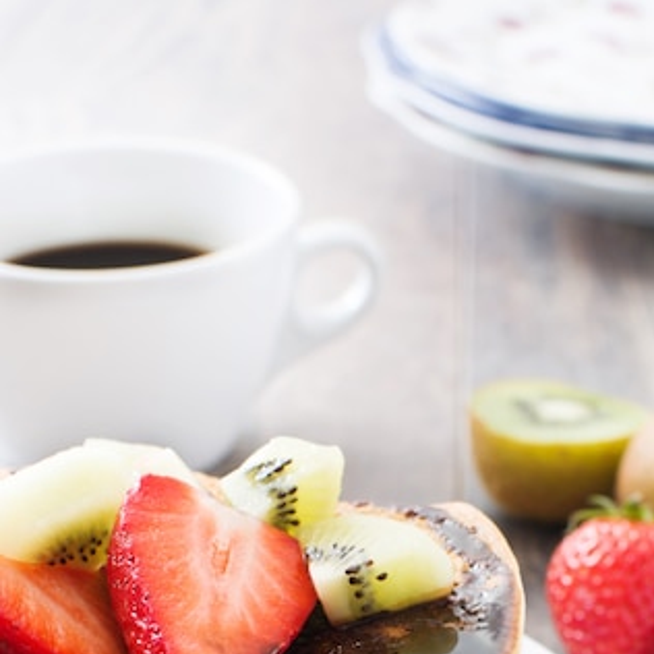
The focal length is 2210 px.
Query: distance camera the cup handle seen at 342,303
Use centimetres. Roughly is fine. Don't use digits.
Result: Fifty-six centimetres
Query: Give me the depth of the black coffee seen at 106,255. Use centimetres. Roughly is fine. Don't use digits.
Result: Fifty-four centimetres
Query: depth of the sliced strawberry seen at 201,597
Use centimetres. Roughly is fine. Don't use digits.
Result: Thirty-seven centimetres
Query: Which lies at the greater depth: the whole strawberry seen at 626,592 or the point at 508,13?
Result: The point at 508,13
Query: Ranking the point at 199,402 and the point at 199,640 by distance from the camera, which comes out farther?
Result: The point at 199,402
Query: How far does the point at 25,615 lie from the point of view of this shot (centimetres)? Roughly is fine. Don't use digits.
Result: Thirty-seven centimetres
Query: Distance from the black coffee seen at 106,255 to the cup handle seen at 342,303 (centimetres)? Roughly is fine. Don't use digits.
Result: Six centimetres
